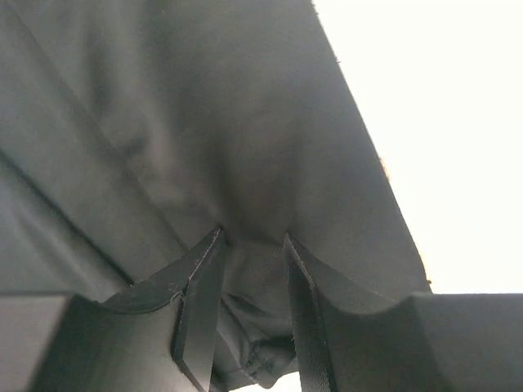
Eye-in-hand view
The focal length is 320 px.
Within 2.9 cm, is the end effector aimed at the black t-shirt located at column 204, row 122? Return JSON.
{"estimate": false}
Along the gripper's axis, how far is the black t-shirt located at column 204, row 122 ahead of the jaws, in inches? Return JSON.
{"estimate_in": 0.9}
